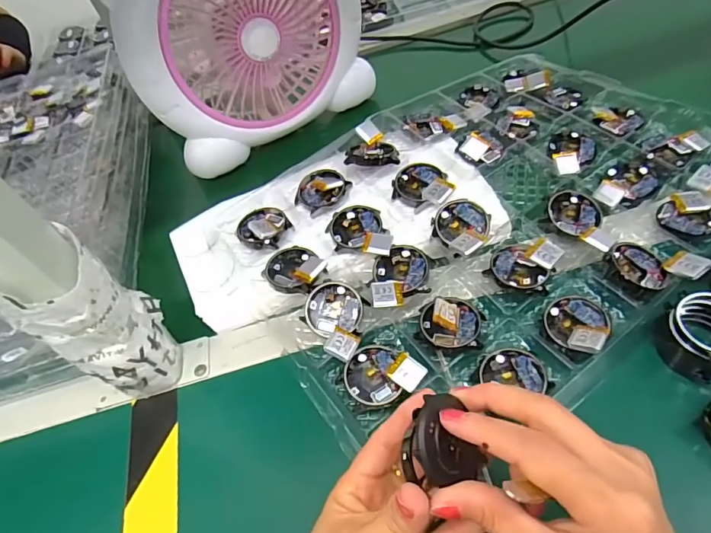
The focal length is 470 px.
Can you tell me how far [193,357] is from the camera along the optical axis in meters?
0.400

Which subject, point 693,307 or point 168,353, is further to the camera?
point 168,353

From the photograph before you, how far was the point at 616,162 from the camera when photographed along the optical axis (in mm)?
431

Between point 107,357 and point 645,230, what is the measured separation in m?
0.426

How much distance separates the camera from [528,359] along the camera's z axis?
334 mm

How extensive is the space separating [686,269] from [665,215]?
0.071 m

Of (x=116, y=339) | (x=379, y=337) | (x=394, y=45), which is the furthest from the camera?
(x=394, y=45)

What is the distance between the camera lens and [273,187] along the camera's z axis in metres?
0.451

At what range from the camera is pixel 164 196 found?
0.641m

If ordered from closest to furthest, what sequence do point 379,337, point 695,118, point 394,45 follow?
point 379,337 → point 695,118 → point 394,45

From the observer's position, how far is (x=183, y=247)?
43.0cm

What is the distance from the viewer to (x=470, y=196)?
41.4 centimetres

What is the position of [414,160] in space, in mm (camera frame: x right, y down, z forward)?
(55, -99, 438)

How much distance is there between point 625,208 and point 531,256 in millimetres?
105

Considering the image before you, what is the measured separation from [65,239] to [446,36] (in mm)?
567

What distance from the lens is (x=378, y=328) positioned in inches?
14.42

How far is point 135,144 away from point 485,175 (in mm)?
404

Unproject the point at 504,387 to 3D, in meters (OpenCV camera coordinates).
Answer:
(0.073, 0.059, 0.229)

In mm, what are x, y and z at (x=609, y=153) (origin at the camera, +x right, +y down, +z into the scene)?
(232, -104, 429)

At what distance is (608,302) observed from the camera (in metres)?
0.354

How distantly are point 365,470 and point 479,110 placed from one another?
1.245 feet

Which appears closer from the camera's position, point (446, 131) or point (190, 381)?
point (190, 381)

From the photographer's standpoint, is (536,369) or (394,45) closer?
(536,369)
